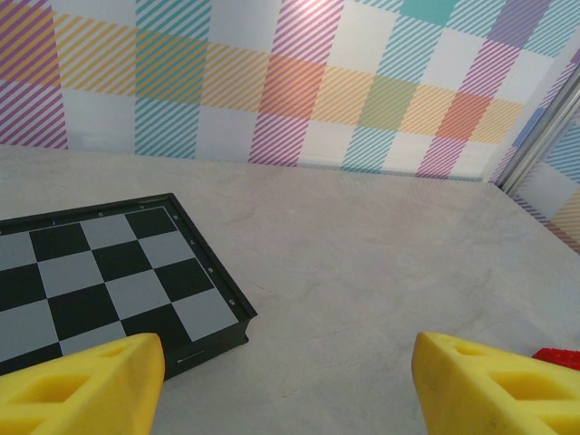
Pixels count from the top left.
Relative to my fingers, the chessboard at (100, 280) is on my left.
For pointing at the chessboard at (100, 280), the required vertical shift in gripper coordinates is down.
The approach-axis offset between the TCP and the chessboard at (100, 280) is 7 inches.
